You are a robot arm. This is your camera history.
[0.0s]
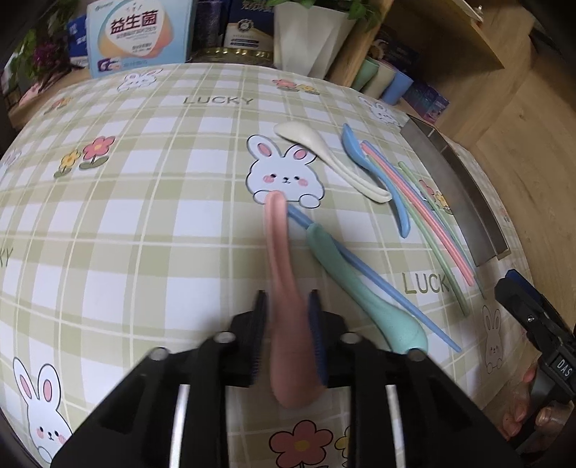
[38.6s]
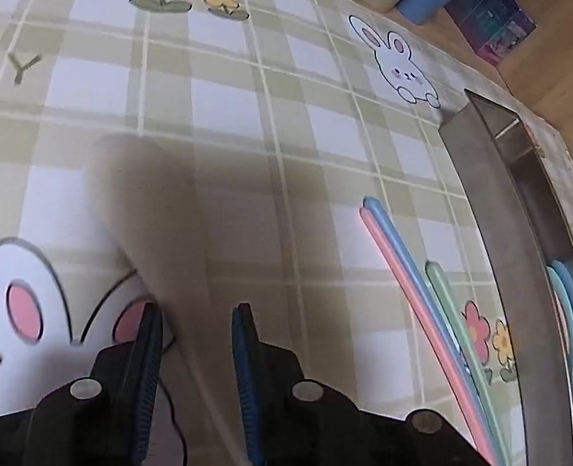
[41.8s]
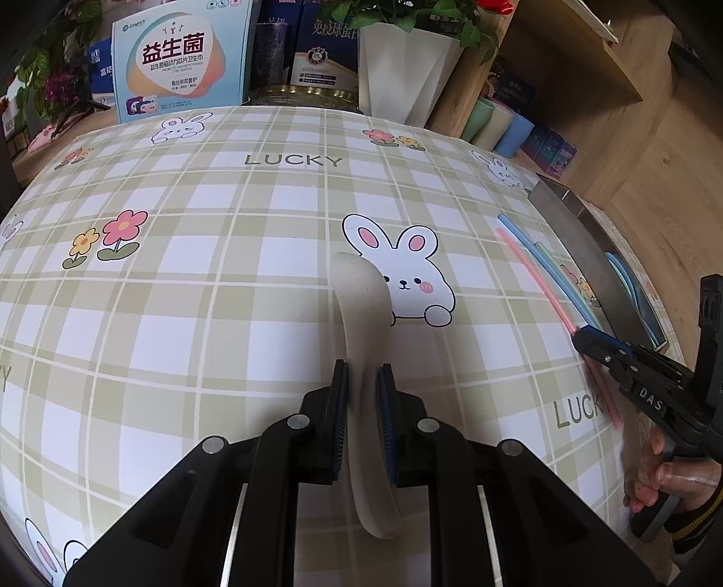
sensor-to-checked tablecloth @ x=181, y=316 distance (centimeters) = 12.6
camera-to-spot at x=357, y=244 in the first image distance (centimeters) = 18.0
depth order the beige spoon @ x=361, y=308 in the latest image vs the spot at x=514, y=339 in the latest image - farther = spot at x=514, y=339 in the latest image
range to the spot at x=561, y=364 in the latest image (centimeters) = 16.7
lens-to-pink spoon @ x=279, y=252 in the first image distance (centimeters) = 15.0
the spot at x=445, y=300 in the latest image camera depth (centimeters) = 17.4
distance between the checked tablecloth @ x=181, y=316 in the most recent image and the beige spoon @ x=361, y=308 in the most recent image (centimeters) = 9.8
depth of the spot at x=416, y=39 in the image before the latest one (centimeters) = 36.0
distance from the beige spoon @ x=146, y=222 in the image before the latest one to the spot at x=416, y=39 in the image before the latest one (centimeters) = 34.7
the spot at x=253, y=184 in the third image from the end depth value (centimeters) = 18.2
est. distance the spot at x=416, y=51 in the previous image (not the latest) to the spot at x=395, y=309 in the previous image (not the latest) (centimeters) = 26.9
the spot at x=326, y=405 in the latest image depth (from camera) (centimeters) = 9.1
